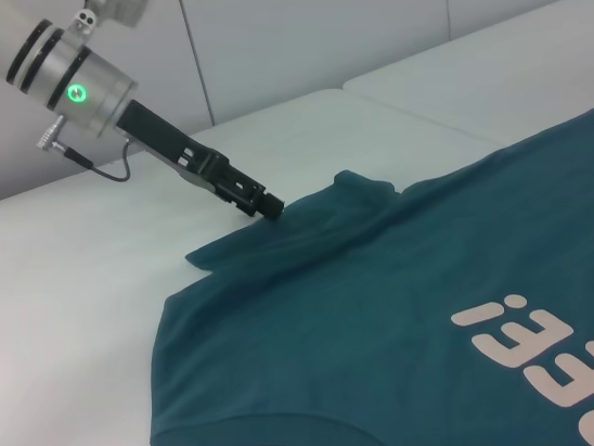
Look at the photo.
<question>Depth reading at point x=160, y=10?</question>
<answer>80.0cm</answer>
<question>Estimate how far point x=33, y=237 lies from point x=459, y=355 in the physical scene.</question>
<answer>46.5cm</answer>
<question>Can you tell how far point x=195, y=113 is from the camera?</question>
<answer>87.3cm</answer>
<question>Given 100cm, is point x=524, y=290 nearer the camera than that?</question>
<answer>yes</answer>
